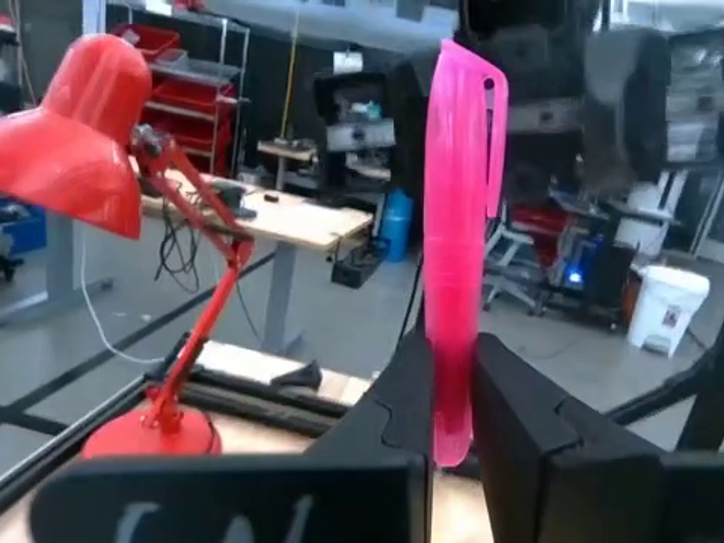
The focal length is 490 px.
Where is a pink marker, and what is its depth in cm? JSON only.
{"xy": [463, 183], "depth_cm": 9.0}
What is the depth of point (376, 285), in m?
3.71
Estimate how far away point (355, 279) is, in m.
2.06
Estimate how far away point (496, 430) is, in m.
0.08
